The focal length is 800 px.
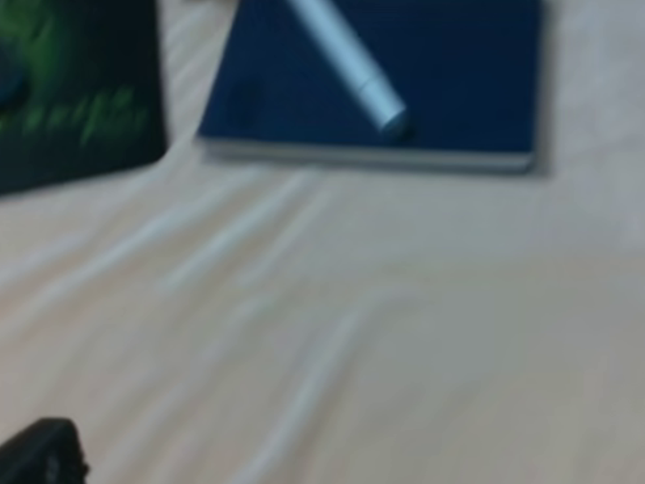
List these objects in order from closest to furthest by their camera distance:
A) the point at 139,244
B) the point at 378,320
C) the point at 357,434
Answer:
the point at 357,434, the point at 378,320, the point at 139,244

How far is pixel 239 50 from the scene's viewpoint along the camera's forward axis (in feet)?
1.792

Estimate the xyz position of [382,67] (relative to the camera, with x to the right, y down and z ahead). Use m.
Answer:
(0.039, -0.113, 0.522)

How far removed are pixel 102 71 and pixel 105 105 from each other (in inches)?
1.28

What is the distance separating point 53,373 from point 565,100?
351 mm

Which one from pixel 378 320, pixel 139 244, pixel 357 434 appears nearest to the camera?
pixel 357 434

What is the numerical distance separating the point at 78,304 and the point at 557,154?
300 mm

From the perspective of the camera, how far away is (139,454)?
0.414 m

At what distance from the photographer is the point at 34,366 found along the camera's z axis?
452mm

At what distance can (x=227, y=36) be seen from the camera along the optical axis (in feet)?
1.914

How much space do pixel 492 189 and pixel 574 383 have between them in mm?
131

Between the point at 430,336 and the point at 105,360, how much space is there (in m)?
0.180

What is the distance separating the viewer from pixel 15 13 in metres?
0.615

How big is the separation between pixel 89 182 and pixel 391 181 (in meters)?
0.193

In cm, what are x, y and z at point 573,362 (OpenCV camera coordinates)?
(13.1, 6.3, 41.2)

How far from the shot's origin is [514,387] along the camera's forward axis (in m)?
0.408

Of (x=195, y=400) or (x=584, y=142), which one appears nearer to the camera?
(x=195, y=400)

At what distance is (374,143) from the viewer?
0.489 m

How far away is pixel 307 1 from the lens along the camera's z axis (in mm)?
556

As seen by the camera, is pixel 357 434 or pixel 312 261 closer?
pixel 357 434

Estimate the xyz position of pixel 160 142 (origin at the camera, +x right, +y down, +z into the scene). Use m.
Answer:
(-0.106, -0.065, 0.533)

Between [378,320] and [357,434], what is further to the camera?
[378,320]

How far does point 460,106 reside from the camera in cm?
49.6
